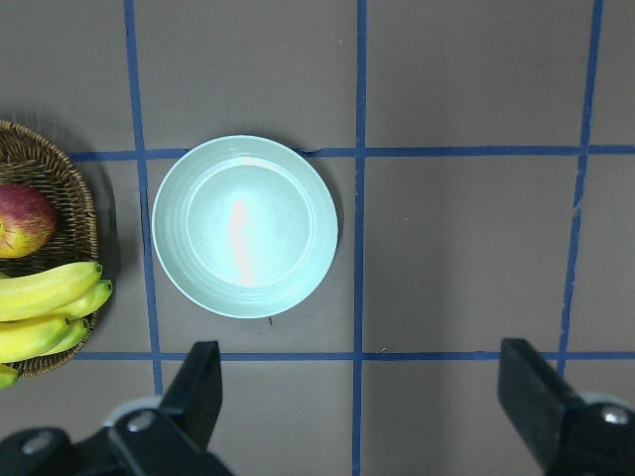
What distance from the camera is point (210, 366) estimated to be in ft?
0.434

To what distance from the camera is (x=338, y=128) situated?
0.494 m

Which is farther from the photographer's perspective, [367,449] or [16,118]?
[367,449]

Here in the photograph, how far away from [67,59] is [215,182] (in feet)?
0.650

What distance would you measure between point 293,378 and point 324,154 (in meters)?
0.265

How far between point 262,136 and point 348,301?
20.8 cm

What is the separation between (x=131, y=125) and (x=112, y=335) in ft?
0.801

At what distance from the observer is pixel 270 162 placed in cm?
49.1

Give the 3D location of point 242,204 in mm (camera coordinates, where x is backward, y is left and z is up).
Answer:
(-506, 90, 34)

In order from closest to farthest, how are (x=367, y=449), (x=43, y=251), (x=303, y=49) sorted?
(x=303, y=49) < (x=43, y=251) < (x=367, y=449)

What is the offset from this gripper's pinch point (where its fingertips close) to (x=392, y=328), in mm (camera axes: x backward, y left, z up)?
(-379, -66, -68)

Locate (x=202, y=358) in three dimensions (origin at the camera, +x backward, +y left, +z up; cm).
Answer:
(-13.0, 3.4, -3.4)

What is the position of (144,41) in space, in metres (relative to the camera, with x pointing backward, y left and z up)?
(-0.479, 0.187, 0.202)

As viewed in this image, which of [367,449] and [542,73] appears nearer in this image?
[542,73]

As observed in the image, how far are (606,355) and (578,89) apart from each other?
306 millimetres

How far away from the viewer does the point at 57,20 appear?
476 millimetres

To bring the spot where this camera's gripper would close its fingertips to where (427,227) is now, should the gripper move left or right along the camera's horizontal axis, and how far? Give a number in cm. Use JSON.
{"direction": "right", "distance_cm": 10.1}

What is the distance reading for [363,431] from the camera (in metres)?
0.565

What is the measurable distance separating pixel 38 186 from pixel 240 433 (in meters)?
0.366

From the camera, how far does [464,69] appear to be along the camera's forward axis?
0.481 meters

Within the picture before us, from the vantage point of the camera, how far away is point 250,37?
477 millimetres

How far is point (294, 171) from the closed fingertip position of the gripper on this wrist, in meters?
0.349

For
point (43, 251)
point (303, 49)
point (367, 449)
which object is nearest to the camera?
point (303, 49)

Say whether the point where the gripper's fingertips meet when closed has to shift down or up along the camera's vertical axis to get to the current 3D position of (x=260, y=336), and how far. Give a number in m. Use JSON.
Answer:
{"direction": "down", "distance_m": 0.078}

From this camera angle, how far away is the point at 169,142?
49.9cm

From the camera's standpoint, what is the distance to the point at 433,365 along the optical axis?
0.547 m
